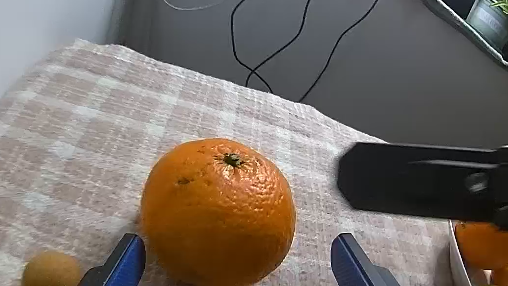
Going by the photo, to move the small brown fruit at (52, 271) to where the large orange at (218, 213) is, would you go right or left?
Right.
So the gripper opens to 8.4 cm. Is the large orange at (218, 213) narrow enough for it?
Yes.
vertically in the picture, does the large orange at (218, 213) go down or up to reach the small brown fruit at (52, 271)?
Down.
